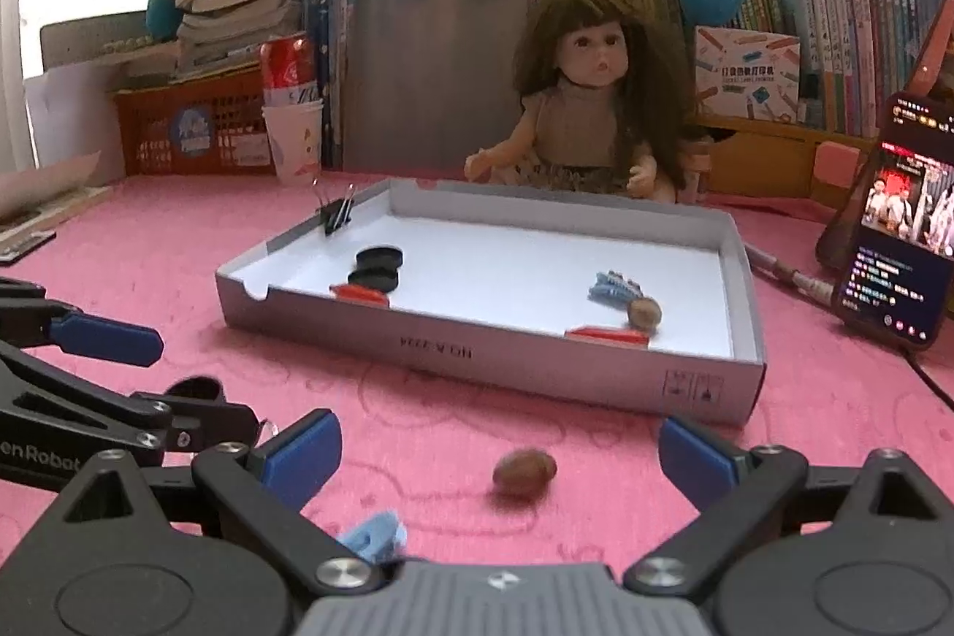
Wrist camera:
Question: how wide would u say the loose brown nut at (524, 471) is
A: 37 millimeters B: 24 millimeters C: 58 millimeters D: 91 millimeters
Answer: B

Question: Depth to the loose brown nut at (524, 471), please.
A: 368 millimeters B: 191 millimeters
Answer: B

